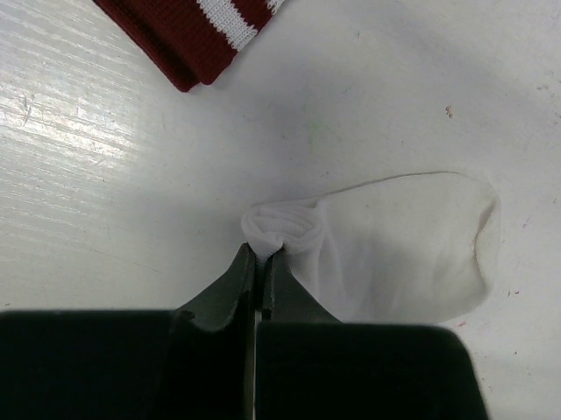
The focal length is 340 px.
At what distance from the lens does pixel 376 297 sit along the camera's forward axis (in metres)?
0.191

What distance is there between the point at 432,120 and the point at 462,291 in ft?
0.368

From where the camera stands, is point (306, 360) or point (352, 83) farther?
point (352, 83)

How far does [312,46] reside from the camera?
0.425 feet

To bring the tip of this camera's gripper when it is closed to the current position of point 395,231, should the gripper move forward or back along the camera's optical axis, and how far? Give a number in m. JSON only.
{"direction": "forward", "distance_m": 0.027}

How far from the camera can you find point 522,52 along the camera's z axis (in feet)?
0.487

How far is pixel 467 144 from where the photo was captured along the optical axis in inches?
6.47

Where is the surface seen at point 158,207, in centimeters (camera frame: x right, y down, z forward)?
(-5.1, -0.2, 14.6)

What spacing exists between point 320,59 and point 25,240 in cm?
14.0

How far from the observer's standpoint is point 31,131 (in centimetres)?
12.2

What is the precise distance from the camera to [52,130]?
12.4 cm

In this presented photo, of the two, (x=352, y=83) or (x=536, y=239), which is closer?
(x=352, y=83)

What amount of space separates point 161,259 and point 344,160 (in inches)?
3.73

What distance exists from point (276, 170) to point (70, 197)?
0.084 m

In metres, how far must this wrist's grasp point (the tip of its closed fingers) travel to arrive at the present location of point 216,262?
0.029

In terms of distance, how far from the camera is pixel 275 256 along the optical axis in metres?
0.126

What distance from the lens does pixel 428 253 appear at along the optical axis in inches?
7.36

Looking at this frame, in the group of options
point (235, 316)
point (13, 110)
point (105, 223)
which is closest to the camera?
point (235, 316)

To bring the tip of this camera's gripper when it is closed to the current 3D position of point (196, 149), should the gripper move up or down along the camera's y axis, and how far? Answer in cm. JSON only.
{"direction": "up", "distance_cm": 4.3}

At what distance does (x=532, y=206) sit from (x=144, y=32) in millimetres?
211

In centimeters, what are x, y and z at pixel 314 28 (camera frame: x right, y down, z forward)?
(1.3, -6.8, 12.7)

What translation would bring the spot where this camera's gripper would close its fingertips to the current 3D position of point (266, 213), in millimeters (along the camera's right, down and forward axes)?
(0, -17, 6)

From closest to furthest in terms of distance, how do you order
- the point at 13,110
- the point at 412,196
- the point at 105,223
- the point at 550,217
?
1. the point at 13,110
2. the point at 105,223
3. the point at 412,196
4. the point at 550,217

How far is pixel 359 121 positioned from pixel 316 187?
3.5 cm

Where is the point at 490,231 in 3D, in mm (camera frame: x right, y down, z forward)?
(118, 11, 189)

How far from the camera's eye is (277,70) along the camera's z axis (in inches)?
5.14
